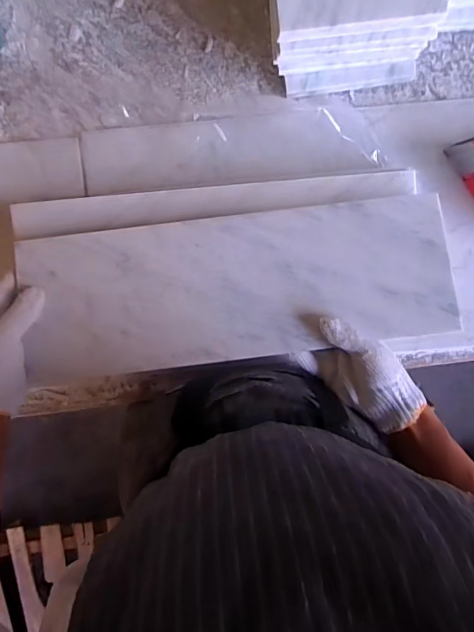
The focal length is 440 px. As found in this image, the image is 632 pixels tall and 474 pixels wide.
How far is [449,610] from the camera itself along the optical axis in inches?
7.77

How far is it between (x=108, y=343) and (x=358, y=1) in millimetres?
398

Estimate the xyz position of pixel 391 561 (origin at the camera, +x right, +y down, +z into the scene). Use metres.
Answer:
(0.073, 0.115, 0.213)

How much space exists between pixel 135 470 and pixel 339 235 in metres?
0.326

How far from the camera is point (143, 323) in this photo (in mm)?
453

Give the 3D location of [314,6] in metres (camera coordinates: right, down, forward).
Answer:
(0.069, -0.275, 0.375)

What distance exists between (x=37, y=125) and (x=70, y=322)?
0.252 m

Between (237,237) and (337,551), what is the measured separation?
0.317 meters

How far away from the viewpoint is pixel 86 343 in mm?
448

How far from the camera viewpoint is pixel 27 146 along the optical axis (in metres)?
0.515

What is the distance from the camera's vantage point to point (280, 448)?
0.301 meters

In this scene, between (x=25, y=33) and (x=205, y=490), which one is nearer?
(x=205, y=490)

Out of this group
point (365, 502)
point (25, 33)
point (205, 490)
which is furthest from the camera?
point (25, 33)

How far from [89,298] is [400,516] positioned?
0.347 metres

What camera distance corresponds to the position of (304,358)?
0.466 metres

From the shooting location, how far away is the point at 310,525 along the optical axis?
0.235 metres

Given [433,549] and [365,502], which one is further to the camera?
[365,502]

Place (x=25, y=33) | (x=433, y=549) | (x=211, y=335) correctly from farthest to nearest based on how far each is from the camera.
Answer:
1. (x=25, y=33)
2. (x=211, y=335)
3. (x=433, y=549)

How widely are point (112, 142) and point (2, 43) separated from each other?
0.173 meters

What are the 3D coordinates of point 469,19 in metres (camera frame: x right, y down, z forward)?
(0.263, -0.336, 0.478)

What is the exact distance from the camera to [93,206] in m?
0.490

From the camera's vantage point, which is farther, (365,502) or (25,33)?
(25,33)

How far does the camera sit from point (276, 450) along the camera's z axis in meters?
0.299
